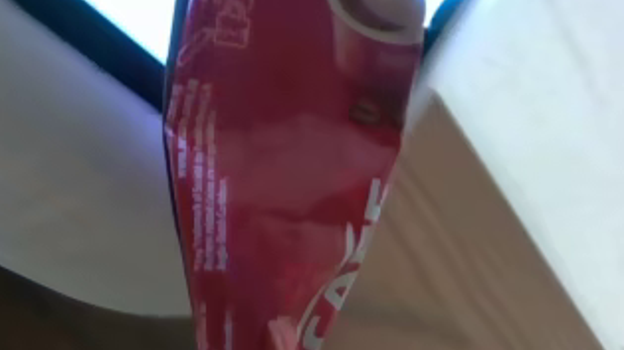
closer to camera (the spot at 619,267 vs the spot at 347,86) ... spot at 347,86
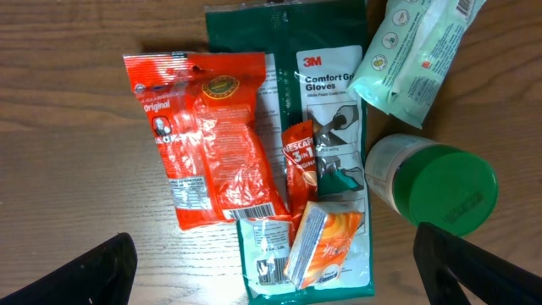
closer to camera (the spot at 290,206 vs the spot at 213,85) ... spot at 213,85
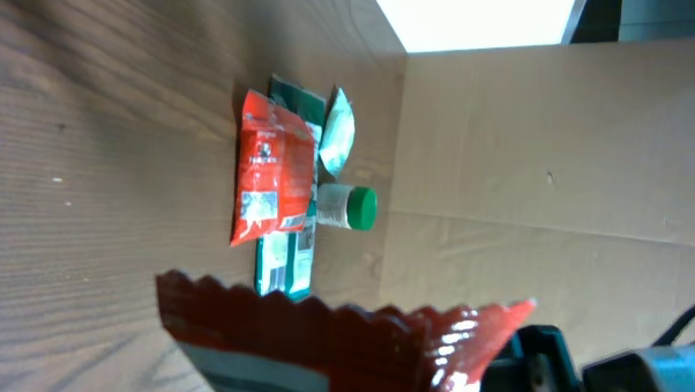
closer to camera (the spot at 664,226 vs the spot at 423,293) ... spot at 664,226
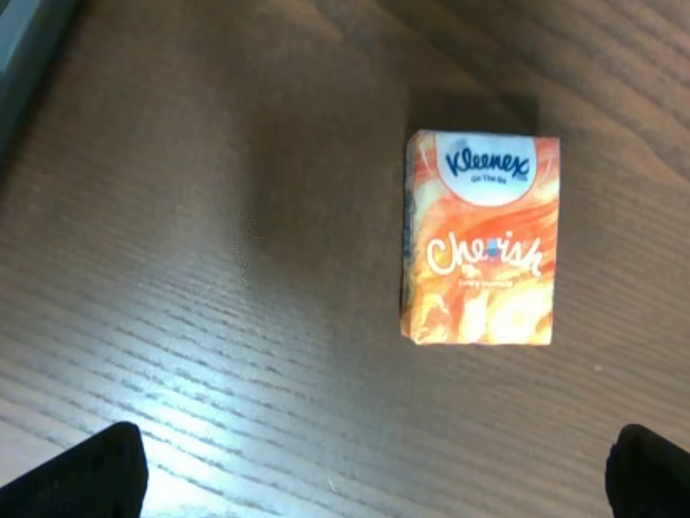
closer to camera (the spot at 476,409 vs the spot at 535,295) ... spot at 535,295
